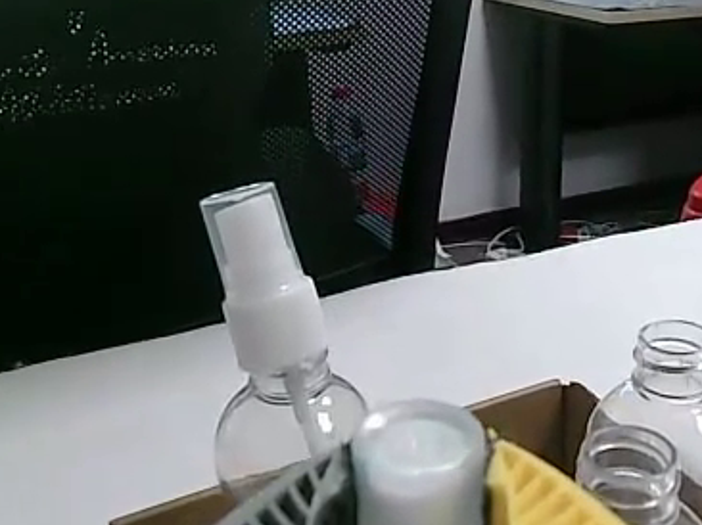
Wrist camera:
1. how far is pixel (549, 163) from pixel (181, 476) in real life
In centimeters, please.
Estimated: 207.0 centimeters.
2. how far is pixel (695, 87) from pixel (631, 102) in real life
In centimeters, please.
Estimated: 22.7 centimeters.
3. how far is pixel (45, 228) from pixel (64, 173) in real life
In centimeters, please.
Estimated: 4.3 centimeters.
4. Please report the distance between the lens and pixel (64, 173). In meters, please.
0.597 meters from the camera.
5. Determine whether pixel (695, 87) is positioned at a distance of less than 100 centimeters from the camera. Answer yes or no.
no
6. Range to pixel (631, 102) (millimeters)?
2483 millimeters from the camera.
